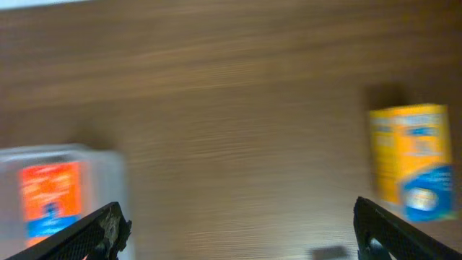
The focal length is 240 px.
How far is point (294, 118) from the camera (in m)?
0.331
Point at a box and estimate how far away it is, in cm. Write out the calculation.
Position in the image: (409, 131)
Endpoints: (407, 106), (418, 221)
Size in the image = √((418 - 407)² + (221 - 106)²) = 116 px
Actual size ≈ 14.1 cm
Depth = focal length × actual size / size in the image = 240 × 14.1 / 116 = 29.2 cm
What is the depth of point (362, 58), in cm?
33.1
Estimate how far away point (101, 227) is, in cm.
7.8
